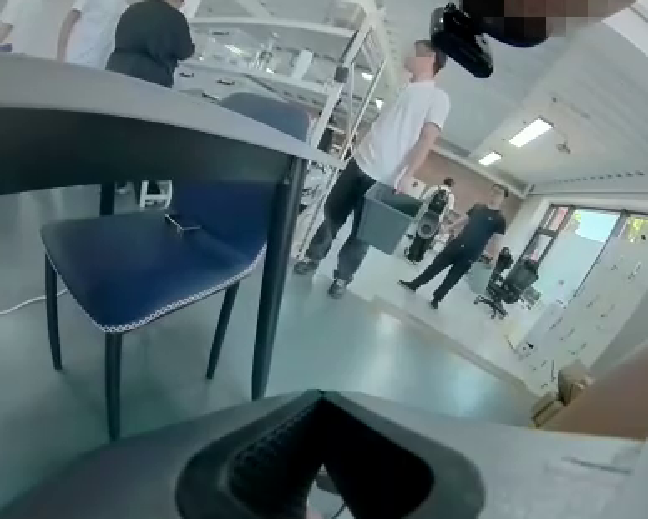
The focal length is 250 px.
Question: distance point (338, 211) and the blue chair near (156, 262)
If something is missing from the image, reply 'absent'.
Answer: 112cm

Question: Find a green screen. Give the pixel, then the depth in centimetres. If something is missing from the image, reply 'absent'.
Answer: absent

